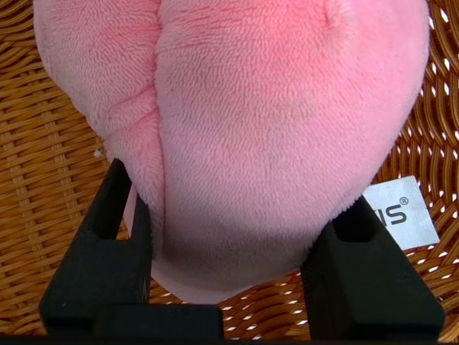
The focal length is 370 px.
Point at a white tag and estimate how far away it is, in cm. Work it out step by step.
Pixel: (393, 196)
Edges: (387, 182), (413, 247)
Apparent span = sqrt((413 - 387)^2 + (247 - 182)^2) = 70 px
Physical span: about 2.8 cm
Distance = focal length * physical span / apparent span = 370 * 2.8 / 70 = 14.8 cm
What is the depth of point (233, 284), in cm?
9.6
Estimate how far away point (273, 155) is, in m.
0.07
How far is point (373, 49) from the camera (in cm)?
7.1
